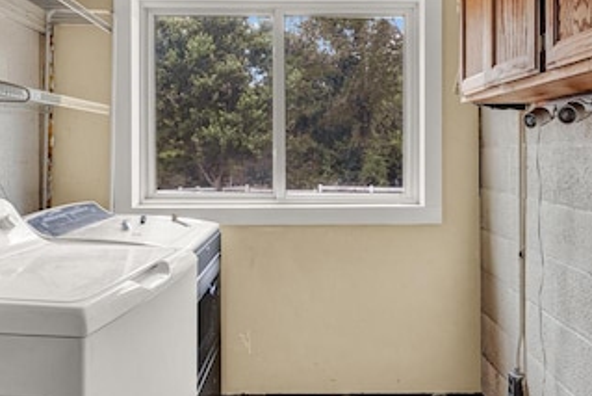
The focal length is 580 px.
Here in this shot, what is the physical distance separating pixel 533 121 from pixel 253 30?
140cm

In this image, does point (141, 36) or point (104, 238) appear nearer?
point (104, 238)

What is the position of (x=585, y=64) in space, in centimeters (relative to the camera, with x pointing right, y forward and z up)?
(63, 123, 29)

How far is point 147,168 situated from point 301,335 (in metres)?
1.08

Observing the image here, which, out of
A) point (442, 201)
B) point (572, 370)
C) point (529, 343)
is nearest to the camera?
point (572, 370)

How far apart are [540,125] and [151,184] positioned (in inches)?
70.2

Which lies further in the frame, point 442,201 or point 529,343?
point 442,201

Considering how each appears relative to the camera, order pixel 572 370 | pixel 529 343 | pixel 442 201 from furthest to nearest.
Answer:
pixel 442 201
pixel 529 343
pixel 572 370

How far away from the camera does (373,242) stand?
2.71 m

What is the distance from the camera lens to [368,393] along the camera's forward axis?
2.77m

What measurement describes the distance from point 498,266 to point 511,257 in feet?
0.51

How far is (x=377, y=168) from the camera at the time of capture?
112 inches

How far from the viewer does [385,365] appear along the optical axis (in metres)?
2.76

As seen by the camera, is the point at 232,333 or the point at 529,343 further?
the point at 232,333

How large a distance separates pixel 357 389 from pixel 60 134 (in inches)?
71.1

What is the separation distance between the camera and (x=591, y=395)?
5.90 ft

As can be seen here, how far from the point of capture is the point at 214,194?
2855 mm

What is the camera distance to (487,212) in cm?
264

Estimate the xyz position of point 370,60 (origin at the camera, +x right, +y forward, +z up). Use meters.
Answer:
(0.37, 2.80, 0.68)

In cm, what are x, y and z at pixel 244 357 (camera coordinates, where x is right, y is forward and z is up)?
(-24, 276, -73)

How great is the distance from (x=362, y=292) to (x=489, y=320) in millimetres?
579

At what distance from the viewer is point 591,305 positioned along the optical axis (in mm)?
1772

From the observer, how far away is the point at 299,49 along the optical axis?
9.19ft
